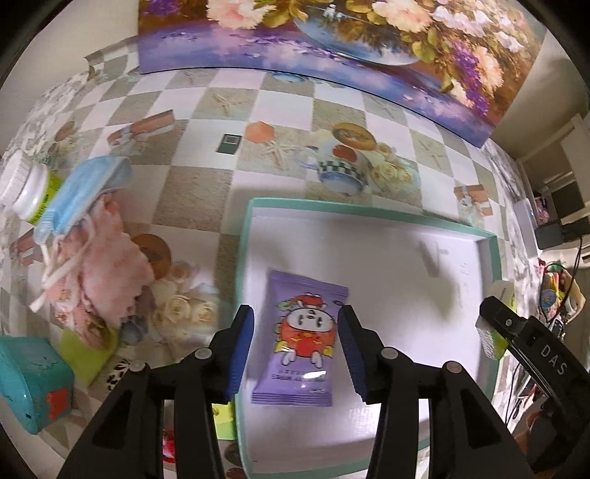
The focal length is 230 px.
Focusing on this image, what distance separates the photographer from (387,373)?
2.64 inches

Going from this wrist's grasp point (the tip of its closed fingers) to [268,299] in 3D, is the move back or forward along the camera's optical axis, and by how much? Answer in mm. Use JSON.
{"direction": "forward", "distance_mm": 37}

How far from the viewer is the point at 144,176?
7.00 inches

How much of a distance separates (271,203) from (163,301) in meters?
0.118

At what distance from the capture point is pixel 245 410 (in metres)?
0.148

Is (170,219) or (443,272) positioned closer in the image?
(170,219)

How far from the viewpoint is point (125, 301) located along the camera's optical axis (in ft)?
0.450

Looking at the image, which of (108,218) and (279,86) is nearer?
(108,218)

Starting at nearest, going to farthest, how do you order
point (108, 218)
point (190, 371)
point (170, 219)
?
point (190, 371) → point (108, 218) → point (170, 219)

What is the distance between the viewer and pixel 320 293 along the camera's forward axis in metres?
0.169

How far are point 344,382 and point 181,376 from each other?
14.8cm

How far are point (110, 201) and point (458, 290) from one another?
0.352 metres

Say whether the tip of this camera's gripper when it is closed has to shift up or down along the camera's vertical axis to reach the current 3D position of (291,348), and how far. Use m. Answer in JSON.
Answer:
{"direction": "down", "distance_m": 0.032}

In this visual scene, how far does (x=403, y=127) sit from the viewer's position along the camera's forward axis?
9.56 inches

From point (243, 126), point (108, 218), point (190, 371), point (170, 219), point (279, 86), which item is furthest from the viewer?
point (279, 86)

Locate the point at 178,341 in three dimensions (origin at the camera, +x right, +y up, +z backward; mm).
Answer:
(-93, -71, -155)

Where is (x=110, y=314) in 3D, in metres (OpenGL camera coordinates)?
(-0.141, -0.047, -0.127)

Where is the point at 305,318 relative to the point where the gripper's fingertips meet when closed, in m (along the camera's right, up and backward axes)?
(0.009, -0.012, -0.027)

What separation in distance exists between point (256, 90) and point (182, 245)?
201 mm

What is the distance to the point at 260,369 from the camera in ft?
0.470

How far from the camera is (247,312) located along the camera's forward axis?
10.6 cm

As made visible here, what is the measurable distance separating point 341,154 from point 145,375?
23.5 centimetres

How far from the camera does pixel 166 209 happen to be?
0.176 metres

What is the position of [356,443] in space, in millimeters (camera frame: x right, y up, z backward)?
(60, -182, -153)

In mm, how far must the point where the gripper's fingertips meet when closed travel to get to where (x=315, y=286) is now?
46

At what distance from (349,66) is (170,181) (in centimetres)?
26.4
